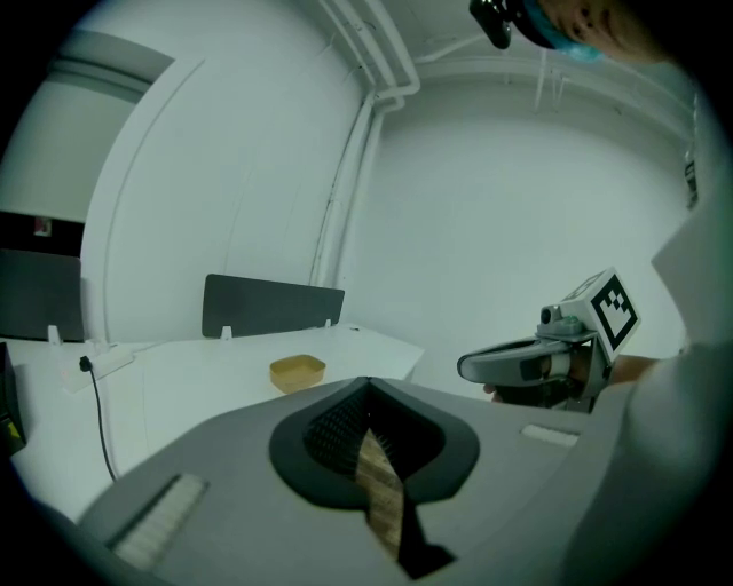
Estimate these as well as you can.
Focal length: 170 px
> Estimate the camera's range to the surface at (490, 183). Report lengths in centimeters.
94.4 centimeters.
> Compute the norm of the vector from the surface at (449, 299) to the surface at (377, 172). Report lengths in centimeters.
118.1 centimeters.
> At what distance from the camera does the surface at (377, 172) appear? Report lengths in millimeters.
1289 millimeters.
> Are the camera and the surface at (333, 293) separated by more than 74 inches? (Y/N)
N.
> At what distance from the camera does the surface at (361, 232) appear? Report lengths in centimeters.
127.8 centimeters.
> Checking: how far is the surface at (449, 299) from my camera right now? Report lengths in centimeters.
103.9 centimeters.
